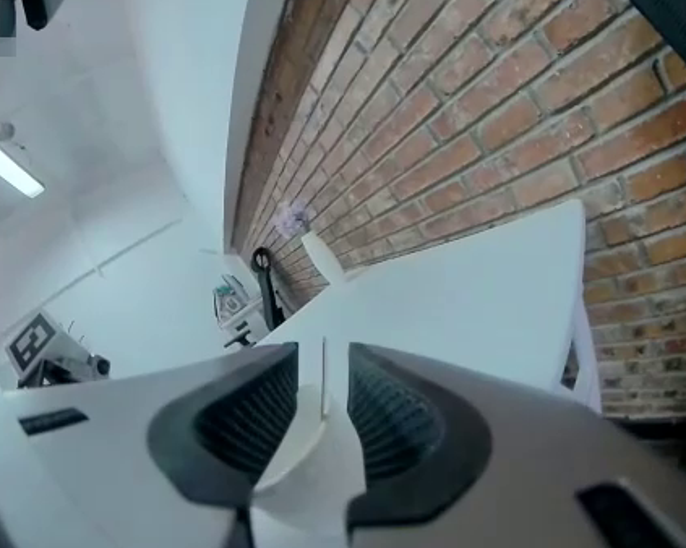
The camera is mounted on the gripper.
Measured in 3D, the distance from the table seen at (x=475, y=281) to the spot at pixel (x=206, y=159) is 137 cm.
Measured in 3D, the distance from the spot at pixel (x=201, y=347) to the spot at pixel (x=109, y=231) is 188 cm.
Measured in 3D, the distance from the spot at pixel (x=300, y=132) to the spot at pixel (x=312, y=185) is 20 cm.
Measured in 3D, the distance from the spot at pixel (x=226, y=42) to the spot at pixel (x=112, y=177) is 337 cm.
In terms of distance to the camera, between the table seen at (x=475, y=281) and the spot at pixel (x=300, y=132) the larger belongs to the spot at pixel (x=300, y=132).
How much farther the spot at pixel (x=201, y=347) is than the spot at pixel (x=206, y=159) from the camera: 153 cm.
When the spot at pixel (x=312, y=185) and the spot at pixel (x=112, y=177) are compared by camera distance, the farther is the spot at pixel (x=112, y=177).
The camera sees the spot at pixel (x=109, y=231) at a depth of 225 cm.
